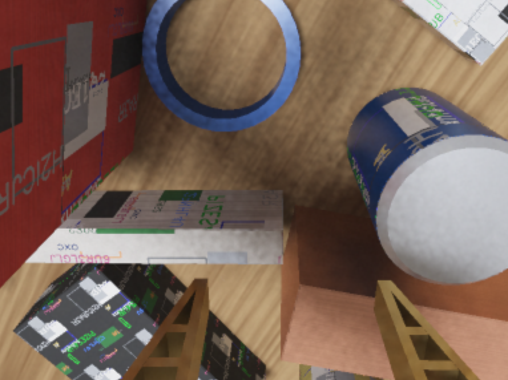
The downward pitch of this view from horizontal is 66 degrees.
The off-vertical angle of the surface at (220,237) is 88 degrees.
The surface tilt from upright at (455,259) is 90 degrees.
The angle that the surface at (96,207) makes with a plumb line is 0 degrees.
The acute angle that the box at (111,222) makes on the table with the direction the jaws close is 2 degrees.
